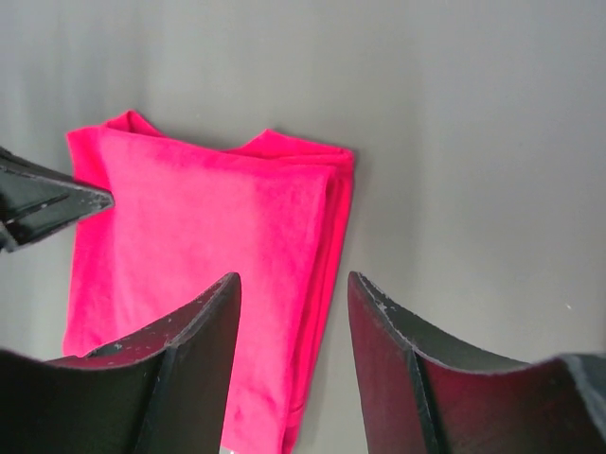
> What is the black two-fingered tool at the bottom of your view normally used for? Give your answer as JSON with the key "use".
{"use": "gripping and picking up objects"}
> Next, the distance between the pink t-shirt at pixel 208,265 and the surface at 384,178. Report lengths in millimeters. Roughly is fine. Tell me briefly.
Looks like 137 mm.
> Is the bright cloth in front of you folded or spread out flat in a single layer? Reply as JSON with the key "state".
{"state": "folded"}
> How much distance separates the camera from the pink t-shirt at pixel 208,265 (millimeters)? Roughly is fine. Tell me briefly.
The depth is 268 mm.
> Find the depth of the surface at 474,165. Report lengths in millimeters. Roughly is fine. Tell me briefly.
The surface at 474,165 sits about 219 mm away.
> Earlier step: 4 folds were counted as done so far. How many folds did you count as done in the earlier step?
4 folds
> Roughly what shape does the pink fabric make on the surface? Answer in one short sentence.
It is roughly rectangular.
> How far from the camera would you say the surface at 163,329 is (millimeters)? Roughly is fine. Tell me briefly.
Its depth is about 88 mm.
